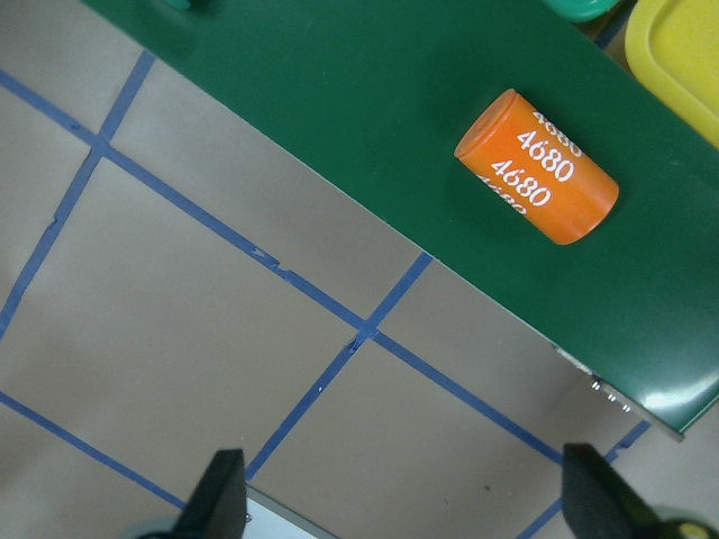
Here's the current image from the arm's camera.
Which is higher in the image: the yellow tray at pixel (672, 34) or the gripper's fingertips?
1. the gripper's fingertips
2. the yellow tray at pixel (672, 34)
2
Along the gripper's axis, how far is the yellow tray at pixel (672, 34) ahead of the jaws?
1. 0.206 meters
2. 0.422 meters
1
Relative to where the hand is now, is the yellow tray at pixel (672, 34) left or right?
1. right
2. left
1
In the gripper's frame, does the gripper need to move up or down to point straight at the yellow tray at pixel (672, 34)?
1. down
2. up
2
